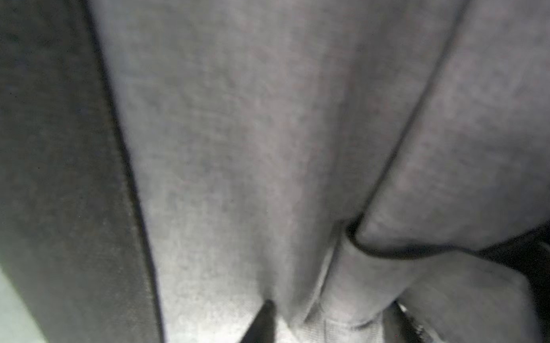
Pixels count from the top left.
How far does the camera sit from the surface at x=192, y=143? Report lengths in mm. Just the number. 73
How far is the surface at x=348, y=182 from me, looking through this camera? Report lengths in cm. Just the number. 6.8
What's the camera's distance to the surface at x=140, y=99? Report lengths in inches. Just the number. 2.8
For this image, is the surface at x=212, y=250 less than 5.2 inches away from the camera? Yep.
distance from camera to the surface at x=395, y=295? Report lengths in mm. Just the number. 71
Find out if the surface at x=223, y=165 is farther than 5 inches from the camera Nope.
